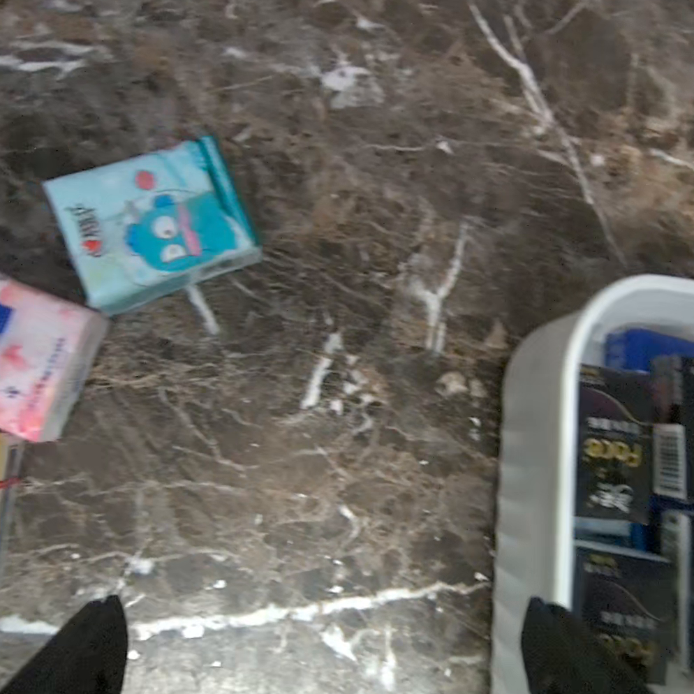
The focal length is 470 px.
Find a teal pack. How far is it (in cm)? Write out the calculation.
Location: (153, 225)
Edges: (69, 252), (234, 190)
Span in the image = √((234 - 69)² + (252 - 190)²) = 176 px
Real span ≈ 6.9 cm
Distance from the camera = focal length × real span / span in the image = 470 × 6.9 / 176 = 18.4 cm
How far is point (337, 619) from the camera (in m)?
0.223
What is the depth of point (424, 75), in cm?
26.1
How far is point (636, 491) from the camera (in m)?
0.202
